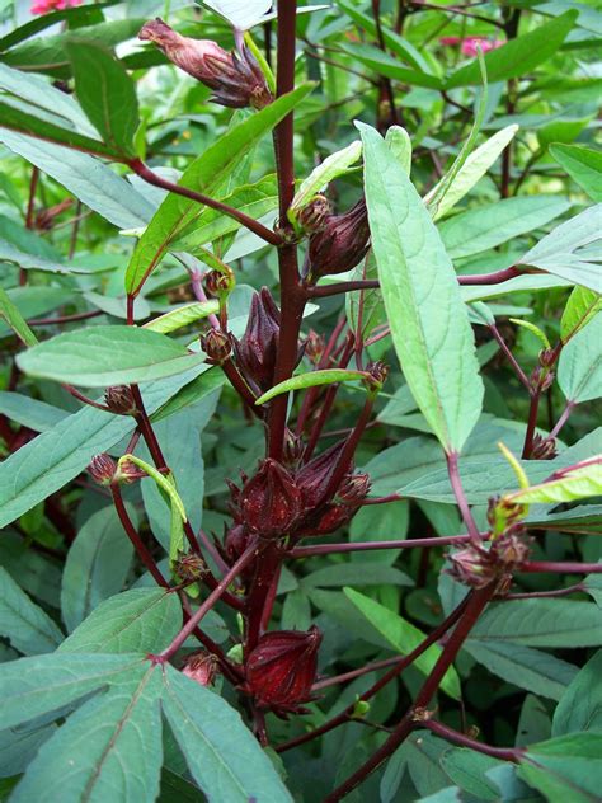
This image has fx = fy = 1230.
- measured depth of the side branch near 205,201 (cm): 47
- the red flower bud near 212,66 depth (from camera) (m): 0.50
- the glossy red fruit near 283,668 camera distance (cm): 58
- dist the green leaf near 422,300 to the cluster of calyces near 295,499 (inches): 4
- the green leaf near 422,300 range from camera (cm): 49
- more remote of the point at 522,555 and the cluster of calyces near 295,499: cluster of calyces near 295,499
